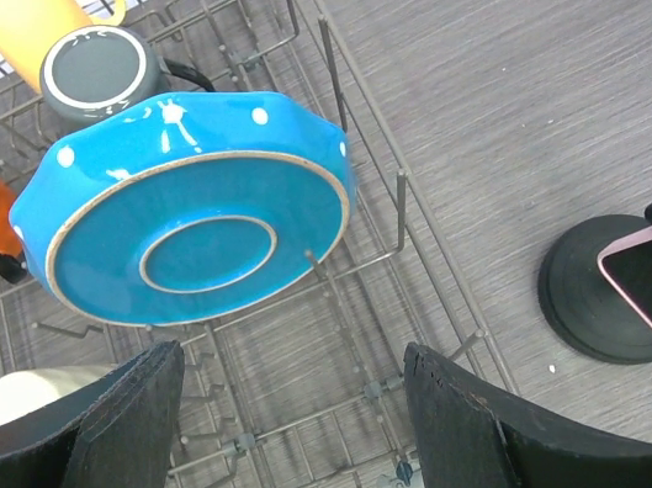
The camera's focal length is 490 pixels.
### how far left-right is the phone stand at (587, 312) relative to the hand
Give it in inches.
It comes to 8.2 inches right.

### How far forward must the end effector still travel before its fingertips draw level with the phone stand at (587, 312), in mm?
The phone stand at (587, 312): 129 millimetres.

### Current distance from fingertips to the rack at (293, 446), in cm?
About 25.1 centimetres straight-line.

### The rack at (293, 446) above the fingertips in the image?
No.

